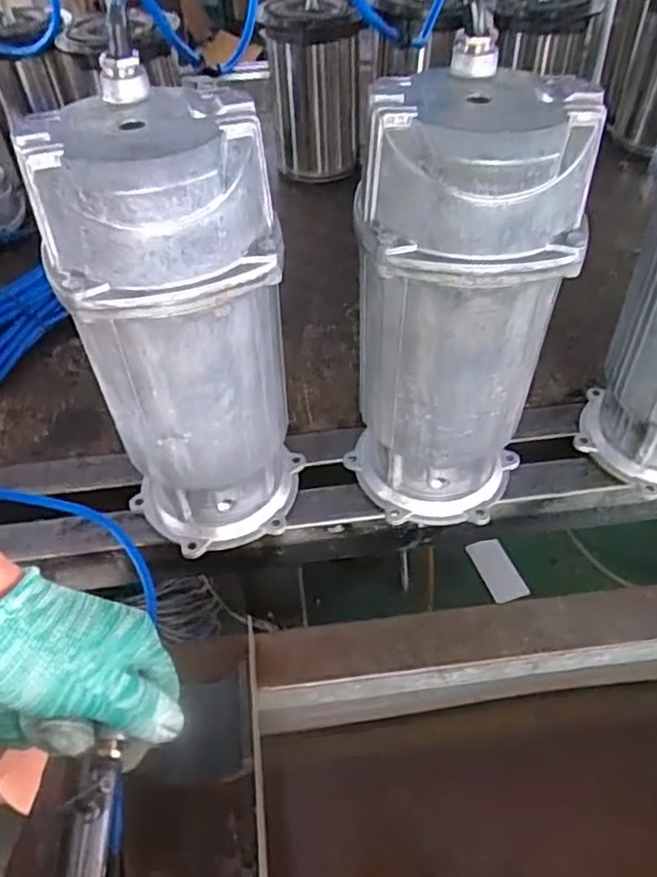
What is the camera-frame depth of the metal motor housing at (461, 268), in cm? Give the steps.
Opposite edges: (499, 68), (437, 521)
Actual size across the view ≈ 31.0 cm
Size in the image = √((499 - 437)² + (521 - 68)²) = 457 px
Focal length ≈ 650 px
Depth = focal length · actual size / size in the image = 650 · 31.0 / 457 = 44.1 cm
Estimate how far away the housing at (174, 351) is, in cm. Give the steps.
Opposite edges: (129, 102), (237, 546)
Actual size across the view ≈ 30.0 cm
Size in the image = √((237 - 129)² + (546 - 102)²) = 457 px
Depth = focal length · actual size / size in the image = 650 · 30.0 / 457 = 42.7 cm
